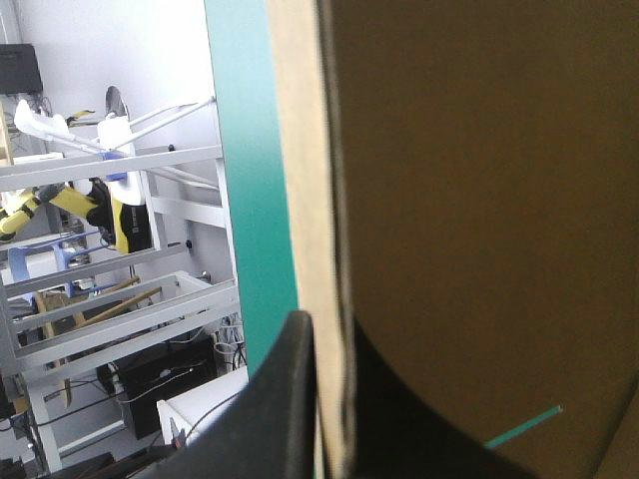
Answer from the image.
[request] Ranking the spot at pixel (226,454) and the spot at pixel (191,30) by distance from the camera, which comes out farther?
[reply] the spot at pixel (191,30)
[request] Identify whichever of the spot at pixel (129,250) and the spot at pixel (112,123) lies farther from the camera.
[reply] the spot at pixel (129,250)
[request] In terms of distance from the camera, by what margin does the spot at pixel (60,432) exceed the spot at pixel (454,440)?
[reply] about 7.6 ft
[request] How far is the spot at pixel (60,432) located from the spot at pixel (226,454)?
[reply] about 9.2 ft
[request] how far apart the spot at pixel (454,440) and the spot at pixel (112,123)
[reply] about 8.9 ft
